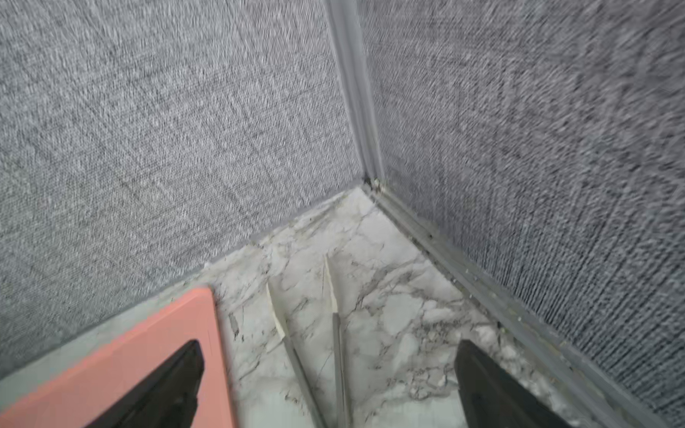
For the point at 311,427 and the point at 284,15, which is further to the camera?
the point at 284,15

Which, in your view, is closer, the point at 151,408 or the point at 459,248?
the point at 151,408

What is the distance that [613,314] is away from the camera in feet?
0.786

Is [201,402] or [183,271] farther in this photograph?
[183,271]

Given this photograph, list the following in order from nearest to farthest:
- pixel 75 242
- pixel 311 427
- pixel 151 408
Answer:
pixel 151 408, pixel 311 427, pixel 75 242

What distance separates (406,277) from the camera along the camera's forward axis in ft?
1.173

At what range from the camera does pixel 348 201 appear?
0.508 metres

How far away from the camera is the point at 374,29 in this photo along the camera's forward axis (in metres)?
0.363

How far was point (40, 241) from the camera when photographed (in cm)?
36.2

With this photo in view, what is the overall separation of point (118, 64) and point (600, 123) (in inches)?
18.89

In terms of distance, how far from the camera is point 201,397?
31.0 centimetres

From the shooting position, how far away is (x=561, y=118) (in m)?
0.207

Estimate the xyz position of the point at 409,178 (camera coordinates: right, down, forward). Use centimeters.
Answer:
(11.9, -6.0, 46.3)

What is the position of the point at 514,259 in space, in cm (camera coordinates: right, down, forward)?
(20.7, 5.1, 31.8)

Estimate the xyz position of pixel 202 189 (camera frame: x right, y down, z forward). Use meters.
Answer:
(-0.231, -0.038, 0.409)

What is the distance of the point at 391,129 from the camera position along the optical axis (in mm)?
448

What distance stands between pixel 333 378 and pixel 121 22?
45.2 cm

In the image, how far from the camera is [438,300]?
32.5 centimetres

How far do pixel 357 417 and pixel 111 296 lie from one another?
47.0 cm

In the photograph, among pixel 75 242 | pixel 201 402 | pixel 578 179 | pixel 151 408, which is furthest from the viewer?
pixel 75 242

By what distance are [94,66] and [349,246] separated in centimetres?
39.7

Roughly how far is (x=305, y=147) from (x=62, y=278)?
0.447 m

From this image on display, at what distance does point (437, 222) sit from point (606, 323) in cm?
22.8
